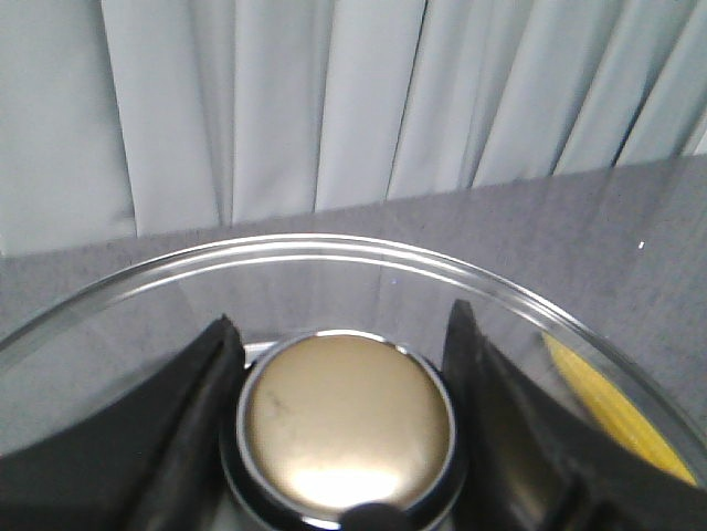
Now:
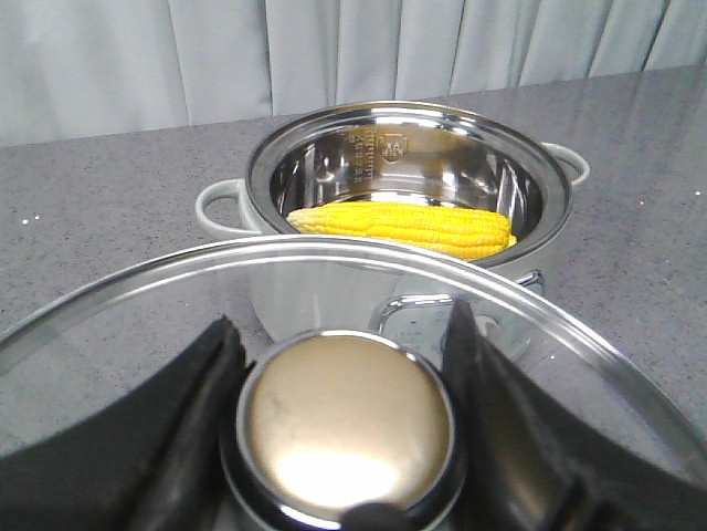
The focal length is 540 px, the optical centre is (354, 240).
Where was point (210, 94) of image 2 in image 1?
[32, 212]
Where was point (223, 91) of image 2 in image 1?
[54, 207]
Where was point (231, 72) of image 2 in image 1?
[65, 182]
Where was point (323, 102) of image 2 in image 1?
[213, 215]
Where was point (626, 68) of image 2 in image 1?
[598, 163]
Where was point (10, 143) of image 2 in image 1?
out of view
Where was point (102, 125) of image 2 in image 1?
out of view
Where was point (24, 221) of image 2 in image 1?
out of view
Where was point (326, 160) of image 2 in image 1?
hidden
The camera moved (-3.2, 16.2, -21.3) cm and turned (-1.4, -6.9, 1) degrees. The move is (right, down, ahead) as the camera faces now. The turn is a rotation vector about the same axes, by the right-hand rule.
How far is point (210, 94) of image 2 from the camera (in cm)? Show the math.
In image 1: (32, 212)
Lens distortion: small
Without the rotation = (32, 212) rotated by (1.4, 6.9, -1) degrees = (114, 206)
Parallax in y = 206 - 94 = 112 px
Pixels from centre = 206 - 240 = -34 px
Depth = (focal length * move down - pixels from centre * move ahead) / parallax = (540 * 16.2 - (-34) * (-21.3)) / 112 = (8748 - 724.2) / 112 = 8023.8 / 112 = 71.6 cm
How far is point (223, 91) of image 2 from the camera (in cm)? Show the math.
In image 1: (54, 207)
Lens distortion: small
Without the rotation = (54, 207) rotated by (1.4, 6.9, -1) degrees = (133, 200)
Parallax in y = 200 - 91 = 109 px
Pixels from centre = 200 - 240 = -40 px
Depth = (focal length * move down - pixels from centre * move ahead) / parallax = (540 * 16.2 - (-40) * (-21.3)) / 109 = (8748 - 852) / 109 = 7896 / 109 = 72.4 cm
